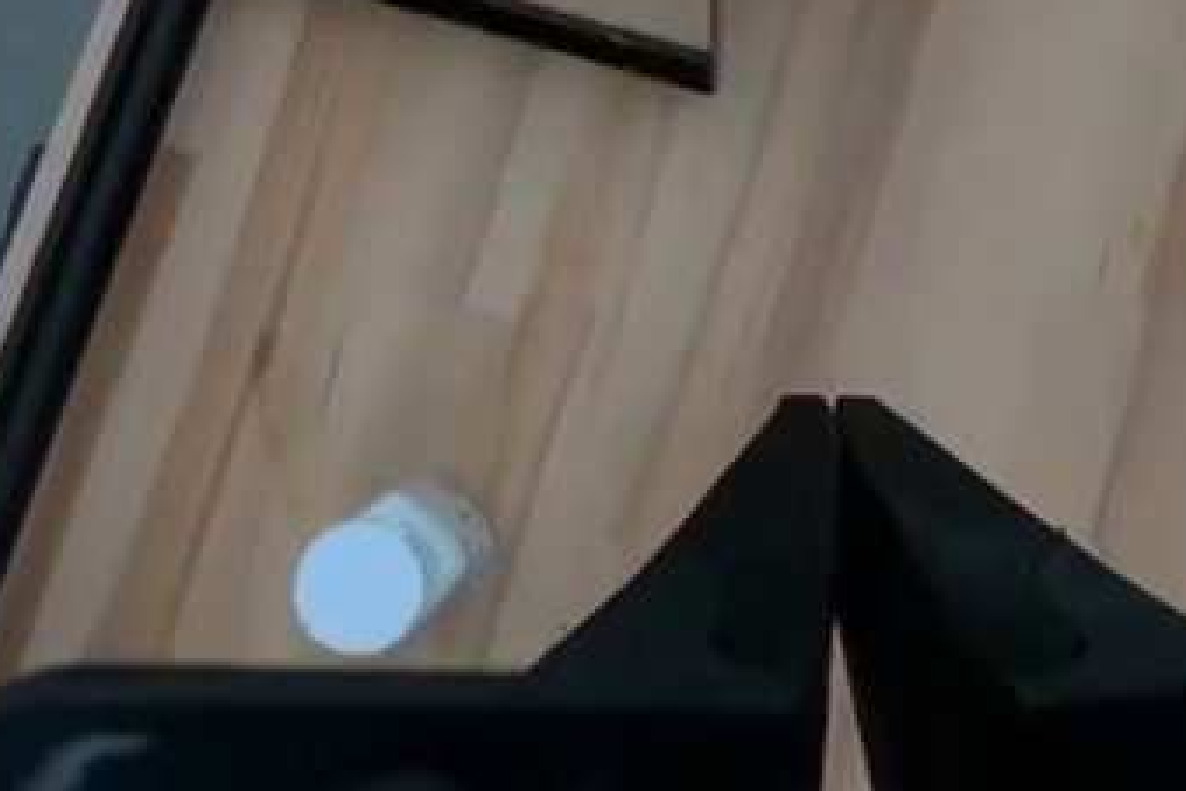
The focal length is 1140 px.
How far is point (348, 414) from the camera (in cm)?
42.4
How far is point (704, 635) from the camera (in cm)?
6.3
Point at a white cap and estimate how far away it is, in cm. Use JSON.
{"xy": [365, 600], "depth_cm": 33.5}
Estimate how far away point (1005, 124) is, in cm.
44.6
